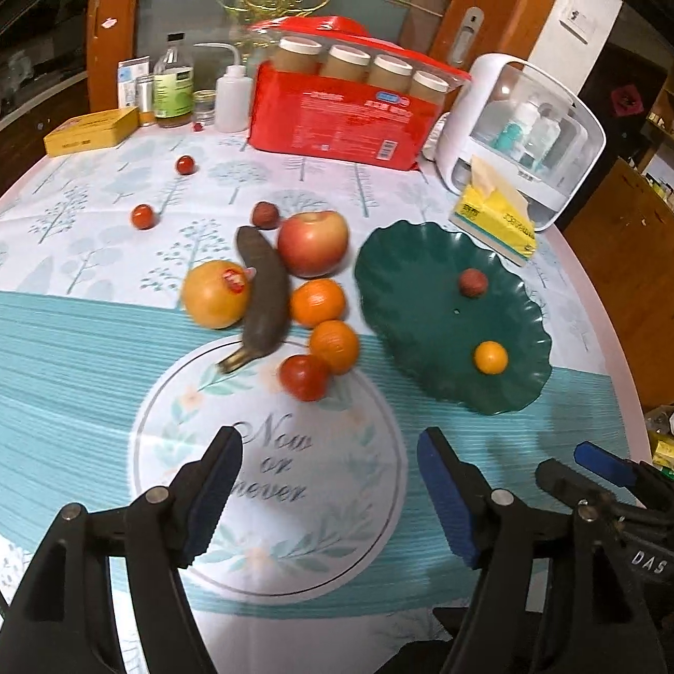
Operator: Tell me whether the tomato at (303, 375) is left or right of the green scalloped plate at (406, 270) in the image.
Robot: left
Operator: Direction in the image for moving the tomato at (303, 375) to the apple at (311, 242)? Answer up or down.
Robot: up
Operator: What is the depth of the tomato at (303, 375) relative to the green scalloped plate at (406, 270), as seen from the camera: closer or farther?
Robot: closer
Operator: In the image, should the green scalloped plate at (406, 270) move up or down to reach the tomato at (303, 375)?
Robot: down
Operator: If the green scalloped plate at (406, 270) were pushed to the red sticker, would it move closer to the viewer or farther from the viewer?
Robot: closer
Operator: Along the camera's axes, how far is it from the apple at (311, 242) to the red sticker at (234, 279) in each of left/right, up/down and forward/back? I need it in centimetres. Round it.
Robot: left 6, down 4 and back 4
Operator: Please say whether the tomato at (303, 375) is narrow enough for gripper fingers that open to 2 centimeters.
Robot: No.
